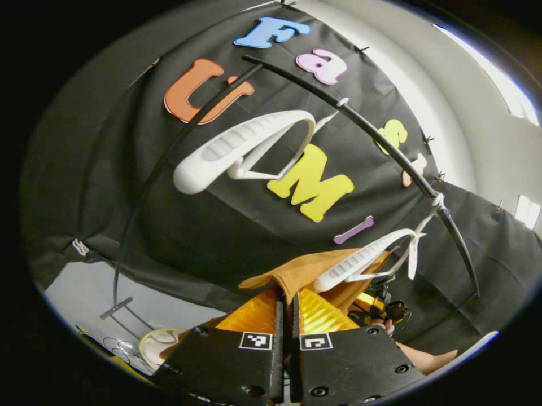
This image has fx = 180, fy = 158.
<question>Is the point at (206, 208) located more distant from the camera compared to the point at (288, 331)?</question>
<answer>yes</answer>
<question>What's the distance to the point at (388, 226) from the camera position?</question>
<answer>83.5cm</answer>
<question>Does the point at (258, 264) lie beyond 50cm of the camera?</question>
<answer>yes</answer>
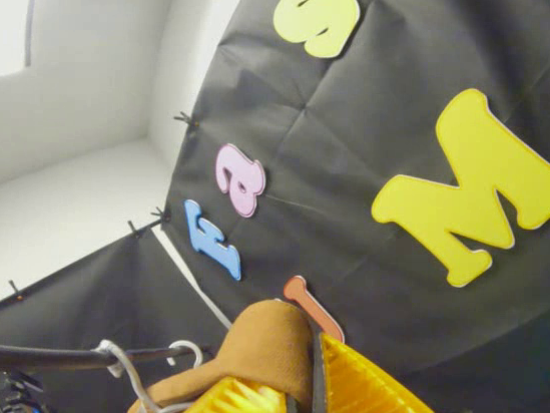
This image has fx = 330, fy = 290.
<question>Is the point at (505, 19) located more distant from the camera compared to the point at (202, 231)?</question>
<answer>no</answer>
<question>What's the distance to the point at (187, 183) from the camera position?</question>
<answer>116.9cm</answer>
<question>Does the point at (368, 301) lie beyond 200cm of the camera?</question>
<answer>no</answer>
